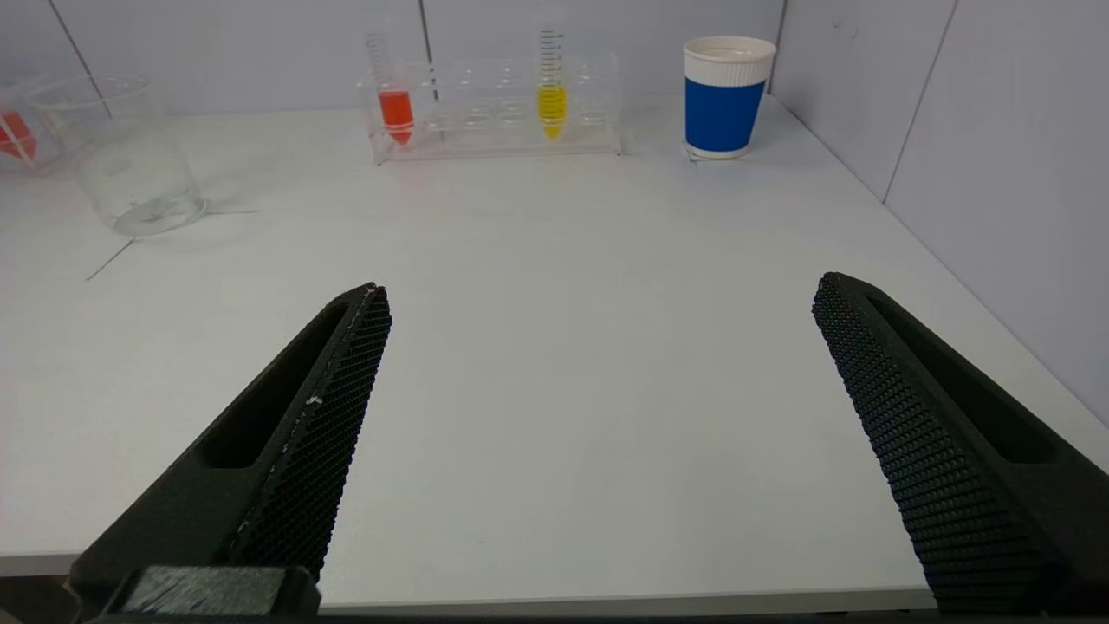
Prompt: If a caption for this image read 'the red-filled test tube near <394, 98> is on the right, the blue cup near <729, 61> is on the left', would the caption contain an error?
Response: Yes.

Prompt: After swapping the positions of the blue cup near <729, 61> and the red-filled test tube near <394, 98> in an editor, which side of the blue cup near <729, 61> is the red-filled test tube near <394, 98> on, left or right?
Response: Right.

